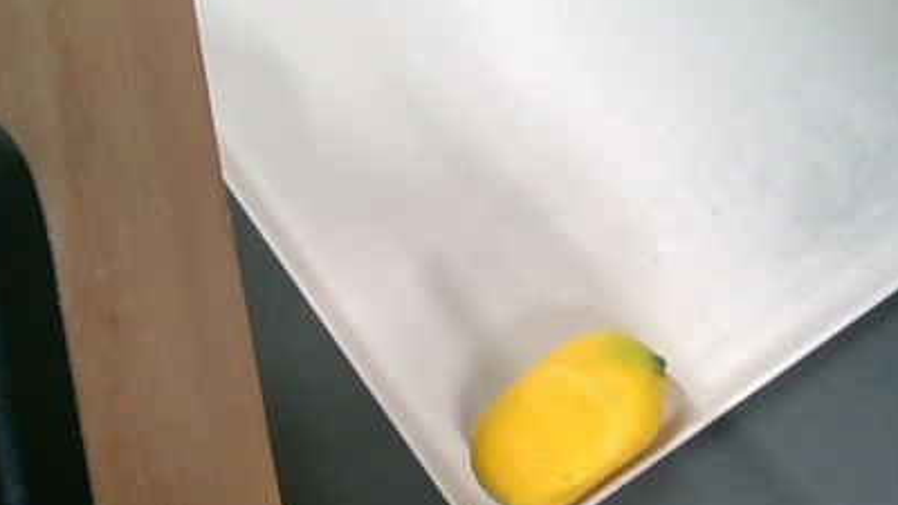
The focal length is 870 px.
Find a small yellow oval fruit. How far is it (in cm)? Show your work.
Position in the image: (584, 409)
Endpoints: (482, 486), (657, 357)
Size in pixels = √((657 - 482)² + (486 - 357)²) = 217 px
Physical size ≈ 8.0 cm
Depth = focal length · physical size / size in pixels = 870 · 8.0 / 217 = 32.1 cm
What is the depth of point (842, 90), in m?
0.307
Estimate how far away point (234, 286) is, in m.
0.220
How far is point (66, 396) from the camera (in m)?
0.112
